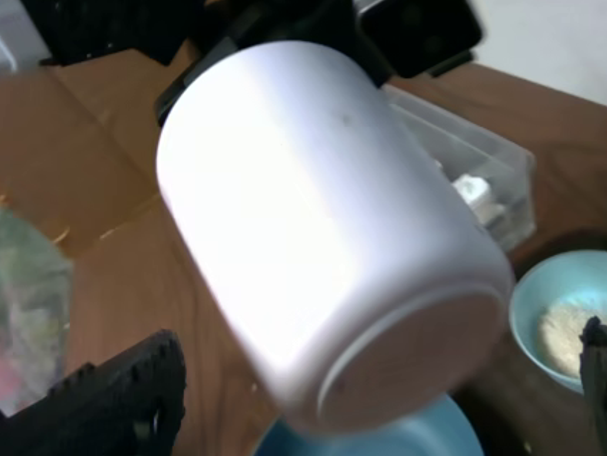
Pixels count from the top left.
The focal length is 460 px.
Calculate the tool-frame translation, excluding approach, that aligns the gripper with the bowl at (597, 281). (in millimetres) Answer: 192 mm right and 159 mm down
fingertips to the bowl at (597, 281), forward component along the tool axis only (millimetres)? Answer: about 261 mm
